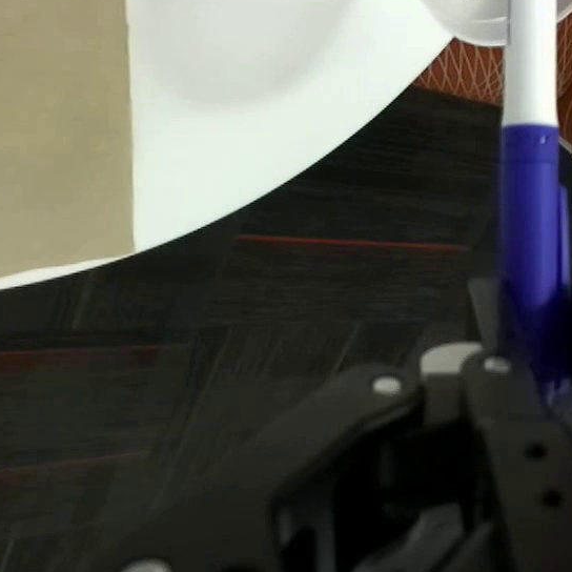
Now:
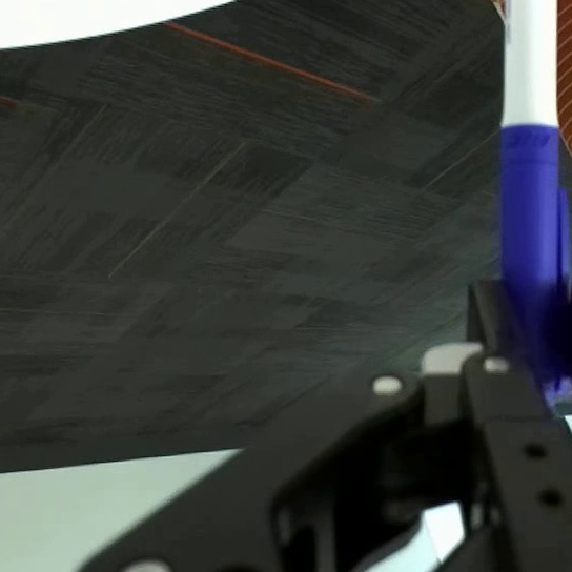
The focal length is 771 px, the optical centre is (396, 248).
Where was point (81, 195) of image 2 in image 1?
[229, 416]
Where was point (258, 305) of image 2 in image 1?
hidden
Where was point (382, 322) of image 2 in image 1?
hidden
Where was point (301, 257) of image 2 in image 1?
hidden
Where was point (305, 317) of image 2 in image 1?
hidden
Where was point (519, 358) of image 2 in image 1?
on the gripper
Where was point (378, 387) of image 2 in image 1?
on the gripper
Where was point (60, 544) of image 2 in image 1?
out of view
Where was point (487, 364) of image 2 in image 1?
on the gripper
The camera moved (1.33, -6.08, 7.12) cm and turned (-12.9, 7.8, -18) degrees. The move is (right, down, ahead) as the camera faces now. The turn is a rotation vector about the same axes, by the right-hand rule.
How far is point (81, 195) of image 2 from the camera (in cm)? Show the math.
Same point in image 1: (229, 416)
Lens distortion: small
With the camera's turn undone = (229, 416) rotated by (12.9, -7.8, 18) degrees = (102, 168)
Disparity in y = 168 − 195 = -27 px
Pixels from centre = 168 − 248 = -80 px
Depth = (focal length × move down − pixels from centre × move ahead) ÷ disparity = (771 × (-6.08) − (-80) × 7.12) ÷ (-27) = (-4687.68 − (-569.6)) ÷ (-27) = -4118.08 ÷ (-27) = 152.5 cm
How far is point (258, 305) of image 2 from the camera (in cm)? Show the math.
Same point in image 1: hidden, so can't triangulate
Depth by eye ≈ 224.4 cm
